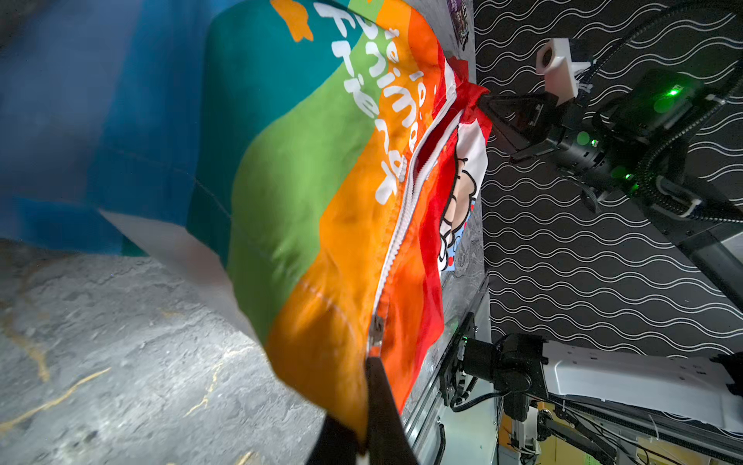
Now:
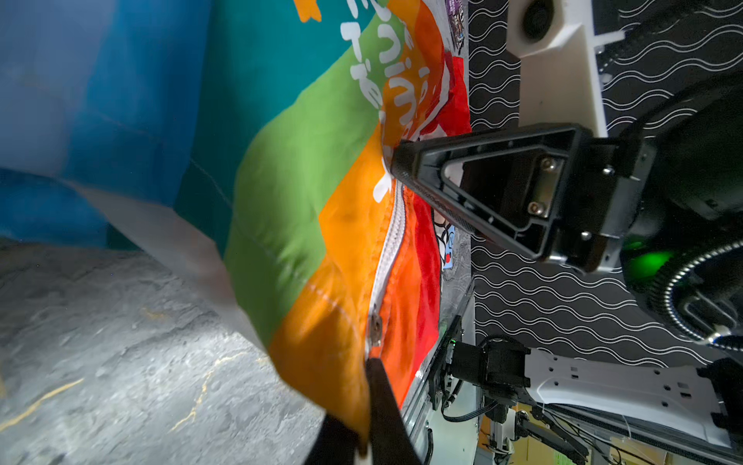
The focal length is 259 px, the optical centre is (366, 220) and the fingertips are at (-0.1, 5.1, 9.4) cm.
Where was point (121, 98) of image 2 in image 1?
[132, 131]
